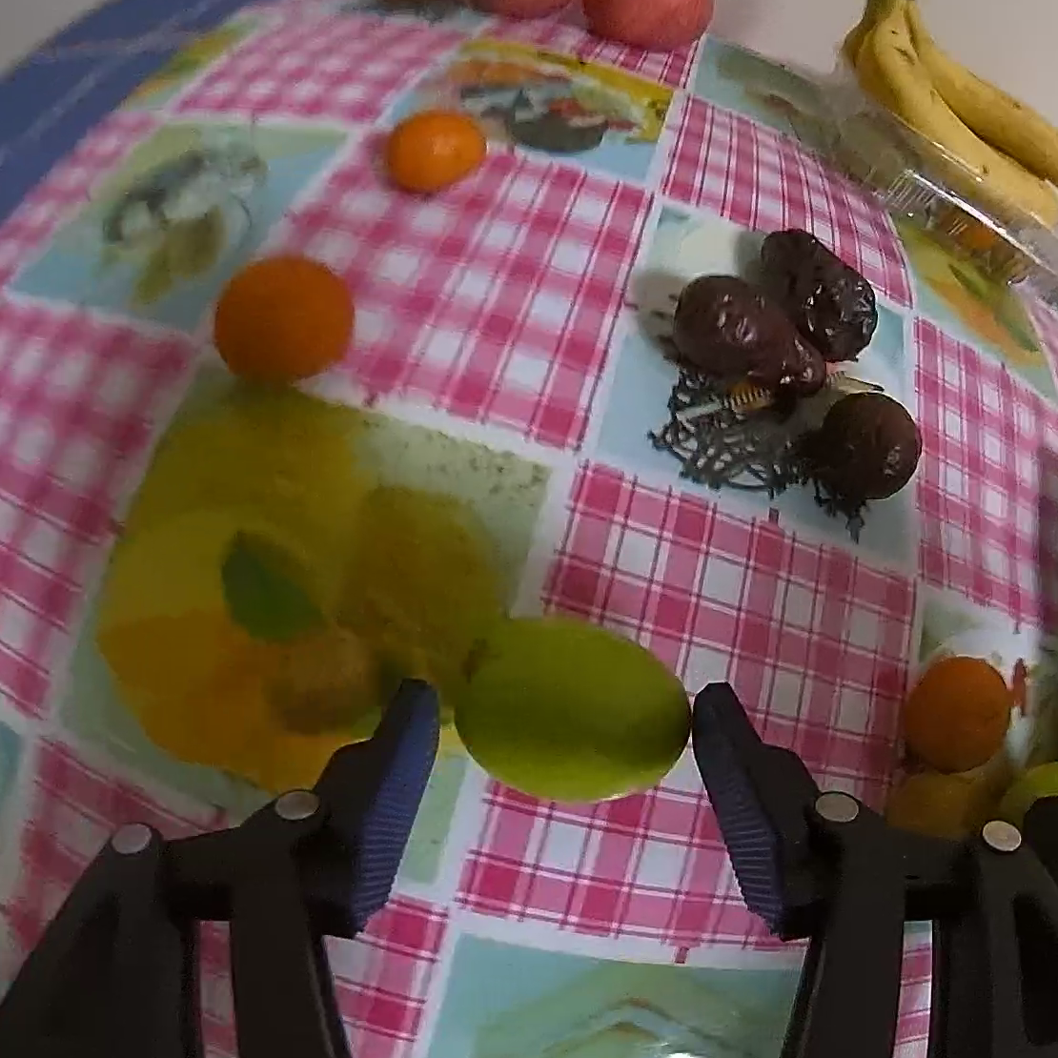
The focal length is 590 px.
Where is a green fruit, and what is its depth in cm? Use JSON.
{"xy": [567, 708], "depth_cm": 10.5}
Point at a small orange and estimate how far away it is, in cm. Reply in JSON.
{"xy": [287, 313], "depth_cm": 13.0}
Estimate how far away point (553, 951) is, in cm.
11.9
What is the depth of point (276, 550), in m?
0.138
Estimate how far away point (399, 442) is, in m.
0.154
